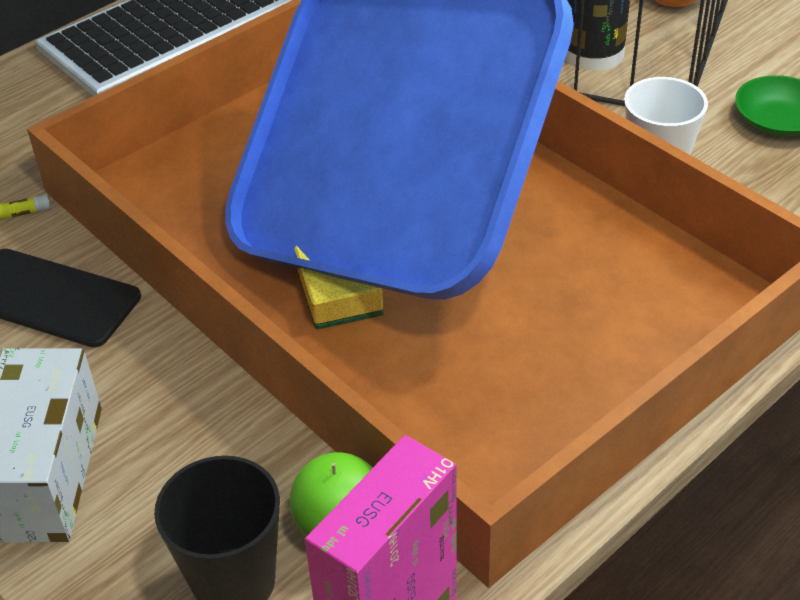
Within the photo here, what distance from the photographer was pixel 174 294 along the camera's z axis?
3.546 ft

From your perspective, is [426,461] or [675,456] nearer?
[426,461]

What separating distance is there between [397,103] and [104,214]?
27.6 cm

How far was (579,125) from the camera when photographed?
3.872 feet

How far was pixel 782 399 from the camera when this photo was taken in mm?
2020

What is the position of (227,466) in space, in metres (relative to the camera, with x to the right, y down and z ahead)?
(-0.118, 0.113, 0.866)

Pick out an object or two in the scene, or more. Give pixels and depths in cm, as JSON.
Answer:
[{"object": "bowl", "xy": [771, 104], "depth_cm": 127.0}, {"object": "box", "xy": [44, 441], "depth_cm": 90.2}]

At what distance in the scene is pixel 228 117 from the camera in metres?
1.285

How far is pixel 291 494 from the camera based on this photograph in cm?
89.8

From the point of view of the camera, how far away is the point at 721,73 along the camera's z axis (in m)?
1.317

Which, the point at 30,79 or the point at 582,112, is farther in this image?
the point at 30,79

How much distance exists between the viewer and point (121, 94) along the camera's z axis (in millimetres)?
1202

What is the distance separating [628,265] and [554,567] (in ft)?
1.047

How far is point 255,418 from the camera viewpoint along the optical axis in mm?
1006

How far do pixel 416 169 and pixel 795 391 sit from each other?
46.84 inches

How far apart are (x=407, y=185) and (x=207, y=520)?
32.6 cm

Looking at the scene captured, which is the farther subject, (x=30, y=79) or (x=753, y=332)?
(x=30, y=79)

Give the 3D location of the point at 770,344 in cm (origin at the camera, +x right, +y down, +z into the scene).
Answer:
(29.9, 3.6, 102.5)
